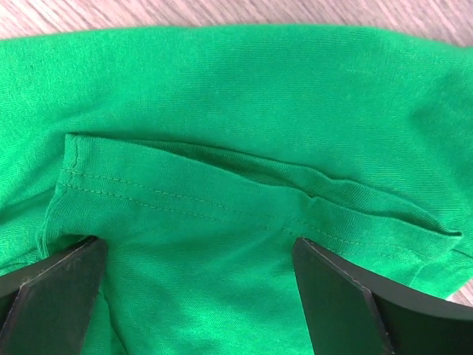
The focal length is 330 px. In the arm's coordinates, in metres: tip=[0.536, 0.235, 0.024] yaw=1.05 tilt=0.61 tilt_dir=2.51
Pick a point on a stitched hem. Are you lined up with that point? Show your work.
Stitched hem: at (183, 192)
Going straight down, the gripper lands at: (195, 244)
Error right in the image ≈ -0.005 m
Error up in the image ≈ 0.026 m
Image right, in the arm's axes = (cos(yaw), sin(yaw)) = (cos(1.05), sin(1.05)) = (0.498, 0.867)
Image up, in the arm's axes = (-sin(yaw), cos(yaw)) = (-0.867, 0.498)
Move = error right × image right + error up × image up = -0.005 × (0.498, 0.867) + 0.026 × (-0.867, 0.498) = (-0.025, 0.009) m
New position = tip + move = (0.536, 0.235) + (-0.025, 0.009) = (0.511, 0.244) m
Length of the move = √((-0.025)² + 0.009²) = 0.027 m
Lined up (within 0.02 m)? 0.027 ≥ 0.02, so no
